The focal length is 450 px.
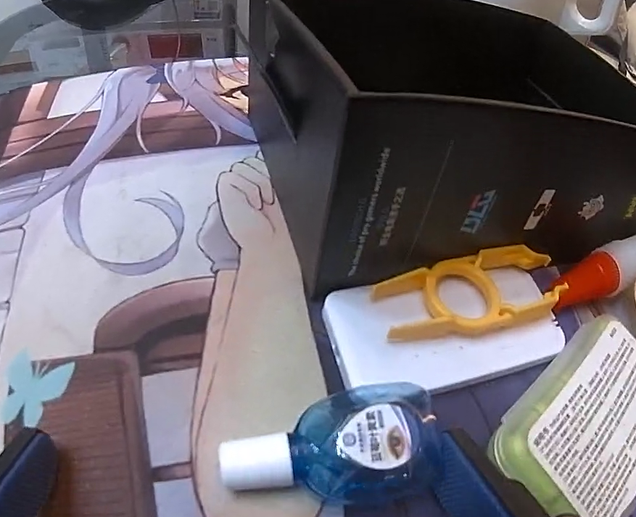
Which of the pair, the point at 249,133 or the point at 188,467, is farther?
the point at 249,133

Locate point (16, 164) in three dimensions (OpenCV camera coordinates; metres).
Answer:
(-0.148, -0.052, 0.183)

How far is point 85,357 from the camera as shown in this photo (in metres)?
0.124

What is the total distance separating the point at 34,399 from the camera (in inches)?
4.37

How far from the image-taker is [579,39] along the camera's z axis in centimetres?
36.8

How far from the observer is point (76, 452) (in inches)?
4.08

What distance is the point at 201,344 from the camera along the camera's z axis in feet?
0.442

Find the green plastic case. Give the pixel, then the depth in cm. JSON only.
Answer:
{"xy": [588, 426], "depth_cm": 11.6}

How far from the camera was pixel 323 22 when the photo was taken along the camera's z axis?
0.196 meters

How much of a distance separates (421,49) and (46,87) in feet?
0.760

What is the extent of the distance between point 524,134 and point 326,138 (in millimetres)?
59

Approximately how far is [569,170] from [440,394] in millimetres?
88

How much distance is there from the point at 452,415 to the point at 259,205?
0.109 m

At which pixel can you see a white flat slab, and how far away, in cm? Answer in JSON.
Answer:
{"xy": [447, 343], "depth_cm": 14.4}

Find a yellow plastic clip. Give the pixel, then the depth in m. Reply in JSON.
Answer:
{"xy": [465, 296], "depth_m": 0.154}

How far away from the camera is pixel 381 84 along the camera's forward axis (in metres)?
0.228

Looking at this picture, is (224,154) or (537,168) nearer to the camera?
(537,168)

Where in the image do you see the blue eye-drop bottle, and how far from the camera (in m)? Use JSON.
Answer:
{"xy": [338, 457], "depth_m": 0.103}

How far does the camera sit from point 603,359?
0.434ft

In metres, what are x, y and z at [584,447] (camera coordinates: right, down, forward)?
(0.085, 0.054, 0.111)
